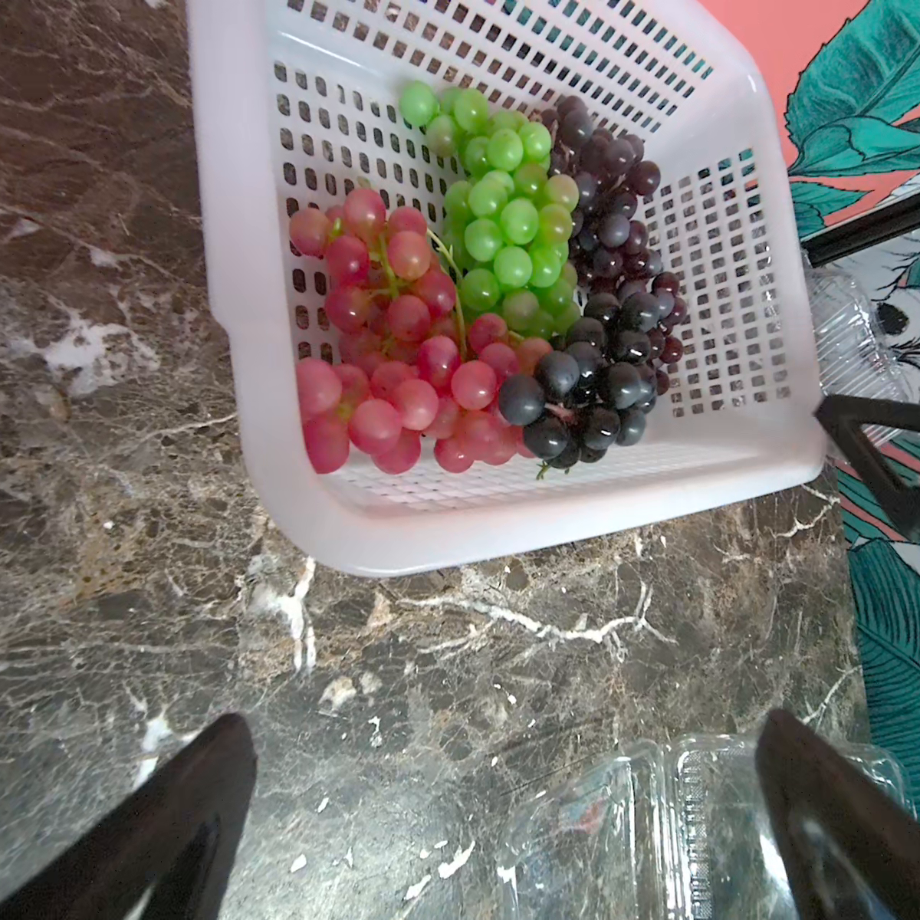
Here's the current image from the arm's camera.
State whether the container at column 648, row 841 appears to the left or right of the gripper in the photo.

right

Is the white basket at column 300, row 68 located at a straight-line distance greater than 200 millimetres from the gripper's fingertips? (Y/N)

Y

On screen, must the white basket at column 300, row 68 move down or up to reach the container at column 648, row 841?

down

